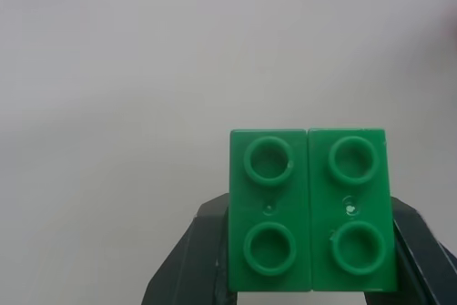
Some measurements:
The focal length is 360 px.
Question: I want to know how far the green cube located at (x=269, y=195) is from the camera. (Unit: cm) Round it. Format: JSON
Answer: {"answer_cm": 7}

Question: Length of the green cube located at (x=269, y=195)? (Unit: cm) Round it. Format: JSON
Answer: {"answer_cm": 3}

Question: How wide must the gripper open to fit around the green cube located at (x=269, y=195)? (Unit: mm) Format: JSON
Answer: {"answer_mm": 16}

